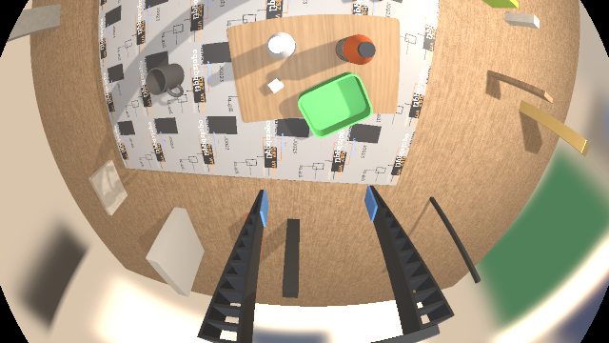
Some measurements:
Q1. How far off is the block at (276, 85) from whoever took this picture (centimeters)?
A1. 46.2

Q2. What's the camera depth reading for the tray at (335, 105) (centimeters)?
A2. 51.5

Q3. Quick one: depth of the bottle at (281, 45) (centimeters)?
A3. 29.7

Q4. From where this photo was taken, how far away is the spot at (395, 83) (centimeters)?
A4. 47.7

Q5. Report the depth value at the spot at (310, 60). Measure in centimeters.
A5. 45.2

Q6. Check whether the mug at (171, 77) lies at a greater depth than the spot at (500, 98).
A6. no

